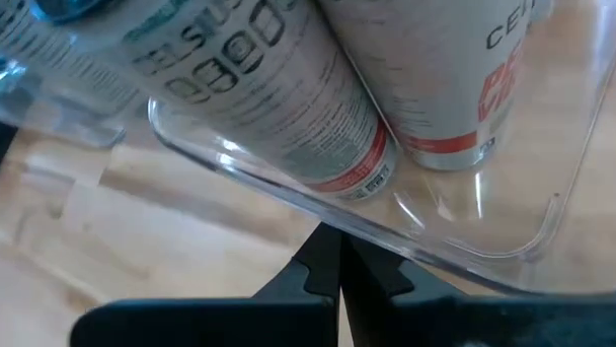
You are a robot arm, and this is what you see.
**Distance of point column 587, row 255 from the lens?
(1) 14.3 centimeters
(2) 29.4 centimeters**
(1)

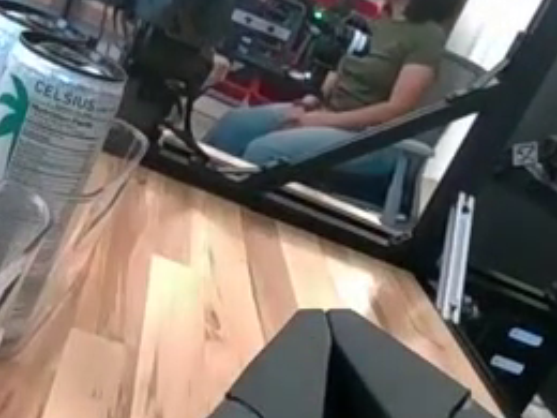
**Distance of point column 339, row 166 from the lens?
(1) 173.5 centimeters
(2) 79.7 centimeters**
(2)

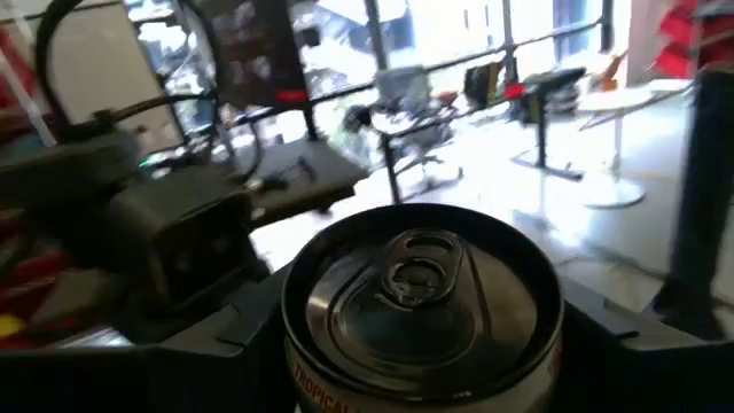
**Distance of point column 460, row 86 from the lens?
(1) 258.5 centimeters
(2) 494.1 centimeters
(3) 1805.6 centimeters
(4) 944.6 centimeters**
(1)

